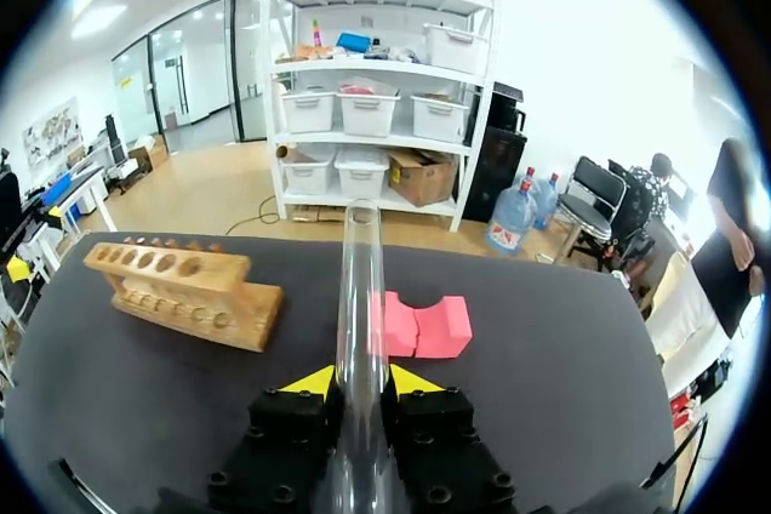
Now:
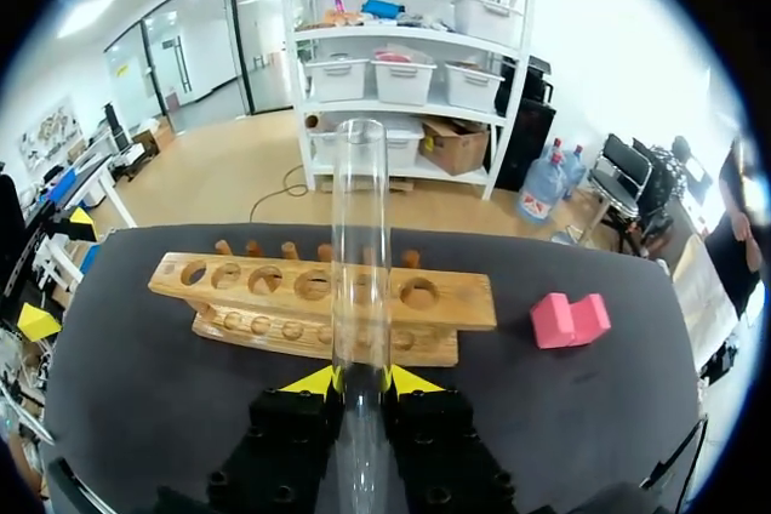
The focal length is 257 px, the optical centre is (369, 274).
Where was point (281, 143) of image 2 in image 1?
[264, 172]
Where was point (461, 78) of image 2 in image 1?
[424, 108]
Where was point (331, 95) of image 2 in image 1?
[301, 126]
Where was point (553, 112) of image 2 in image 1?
[524, 140]
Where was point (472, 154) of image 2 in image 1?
[438, 185]
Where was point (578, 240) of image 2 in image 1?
[549, 268]
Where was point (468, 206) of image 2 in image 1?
[435, 237]
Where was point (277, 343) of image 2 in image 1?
[151, 314]
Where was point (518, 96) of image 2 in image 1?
[483, 124]
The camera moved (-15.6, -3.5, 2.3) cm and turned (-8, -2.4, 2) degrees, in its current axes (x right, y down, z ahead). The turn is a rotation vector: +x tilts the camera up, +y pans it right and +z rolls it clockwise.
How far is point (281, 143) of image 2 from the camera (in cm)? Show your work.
In image 1: (264, 172)
Lens distortion: too large to triangulate
Depth by eye ≈ 202.3 cm
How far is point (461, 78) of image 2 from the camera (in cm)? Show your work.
In image 1: (424, 108)
Lens distortion: too large to triangulate
Depth by eye ≈ 91.7 cm
